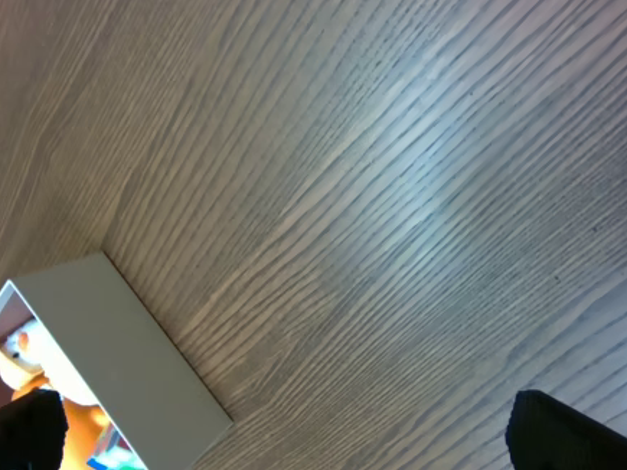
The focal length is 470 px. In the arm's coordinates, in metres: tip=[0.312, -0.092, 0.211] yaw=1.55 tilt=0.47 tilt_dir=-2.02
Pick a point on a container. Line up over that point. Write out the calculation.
Container: at (124, 348)
Going straight down, the gripper lands at: (431, 227)
Error right in the image ≈ -0.218 m
Error up in the image ≈ -0.110 m
Image right, in the arm's axes = (cos(yaw), sin(yaw)) = (cos(1.55), sin(1.55)) = (0.021, 1.000)
Image up, in the arm's axes = (-sin(yaw), cos(yaw)) = (-1.000, 0.021)
Move = error right * image right + error up * image up = -0.218 * (0.021, 1.000) + (-0.110) * (-1.000, 0.021) = (0.105, -0.220) m
New position = tip + move = (0.312, -0.092) + (0.105, -0.220) = (0.417, -0.312) m
Length of the move = sqrt(0.105^2 + (-0.220)^2) = 0.244 m
Lined up before the move (within 0.02 m)? 0.244 >= 0.02, so no
